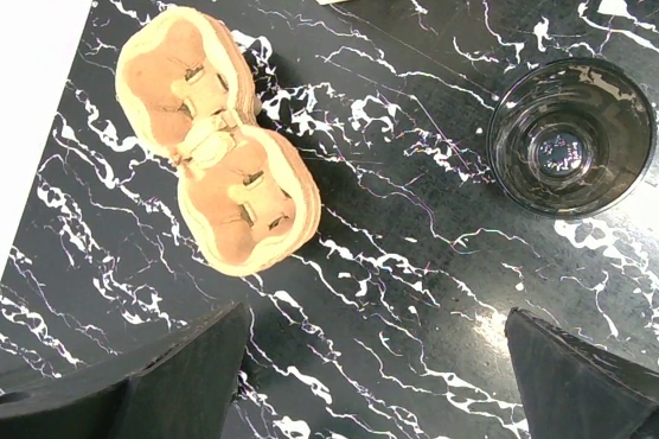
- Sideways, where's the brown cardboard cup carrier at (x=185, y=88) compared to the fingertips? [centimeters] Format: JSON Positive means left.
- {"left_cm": 17.4}
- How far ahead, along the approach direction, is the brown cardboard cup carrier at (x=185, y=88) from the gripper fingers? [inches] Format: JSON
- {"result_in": 11.6}
